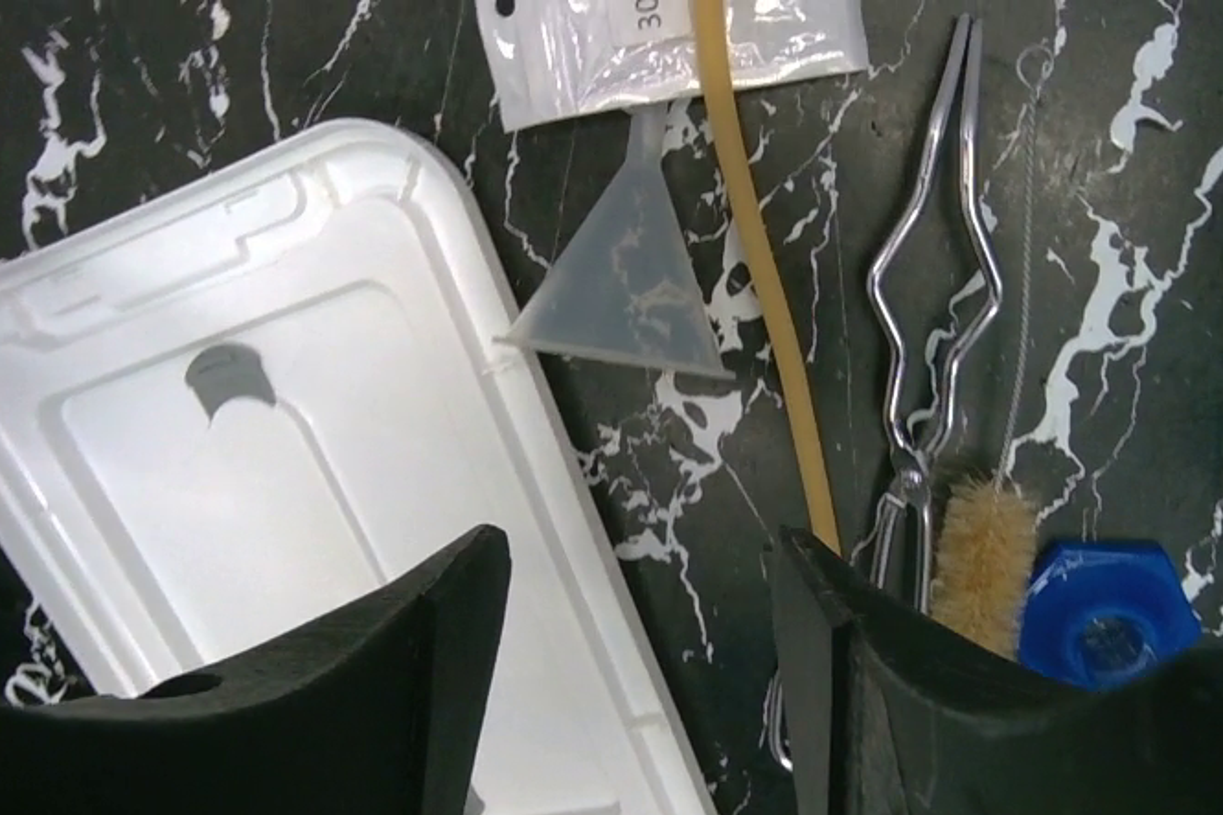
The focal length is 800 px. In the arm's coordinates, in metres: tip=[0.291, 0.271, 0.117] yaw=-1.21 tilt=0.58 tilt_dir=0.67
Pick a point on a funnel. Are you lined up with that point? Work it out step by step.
Funnel: pixel (613, 311)
Where the gripper would land: (711, 404)
Gap right in the picture ≈ -0.028 m
Gap up in the picture ≈ 0.028 m
Picture right, in the arm's axes = (cos(yaw), sin(yaw)) = (cos(-1.21), sin(-1.21)) = (0.353, -0.936)
Picture up, in the arm's axes = (-sin(yaw), cos(yaw)) = (0.936, 0.353)
Move = gap right · picture right + gap up · picture up = -0.028 · (0.353, -0.936) + 0.028 · (0.936, 0.353) = (0.016, 0.036) m
New position = tip + move = (0.291, 0.271) + (0.016, 0.036) = (0.307, 0.307) m
Length of the move = √(0.016² + 0.036²) = 0.039 m
Lined up (within 0.02 m)? 0.039 ≥ 0.02, so no
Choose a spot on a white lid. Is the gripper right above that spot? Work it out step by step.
White lid: pixel (298, 286)
Where the gripper would land: (711, 404)
Gap right in the picture ≈ -0.126 m
Gap up in the picture ≈ 0.034 m
Picture right, in the arm's axes = (cos(yaw), sin(yaw)) = (cos(-1.21), sin(-1.21)) = (0.353, -0.936)
Picture up, in the arm's axes = (-sin(yaw), cos(yaw)) = (0.936, 0.353)
Move = gap right · picture right + gap up · picture up = -0.126 · (0.353, -0.936) + 0.034 · (0.936, 0.353) = (-0.013, 0.130) m
New position = tip + move = (0.291, 0.271) + (-0.013, 0.130) = (0.278, 0.401) m
Length of the move = √((-0.013)² + 0.130²) = 0.131 m
Lined up (within 0.02 m)? 0.131 ≥ 0.02, so no
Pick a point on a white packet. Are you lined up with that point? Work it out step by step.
White packet: pixel (585, 56)
Where the gripper would land: (711, 404)
Gap right in the picture ≈ -0.031 m
Gap up in the picture ≈ 0.094 m
Picture right, in the arm's axes = (cos(yaw), sin(yaw)) = (cos(-1.21), sin(-1.21)) = (0.353, -0.936)
Picture up, in the arm's axes = (-sin(yaw), cos(yaw)) = (0.936, 0.353)
Move = gap right · picture right + gap up · picture up = -0.031 · (0.353, -0.936) + 0.094 · (0.936, 0.353) = (0.077, 0.062) m
New position = tip + move = (0.291, 0.271) + (0.077, 0.062) = (0.368, 0.333) m
Length of the move = √(0.077² + 0.062²) = 0.099 m
Lined up (within 0.02 m)? 0.099 ≥ 0.02, so no
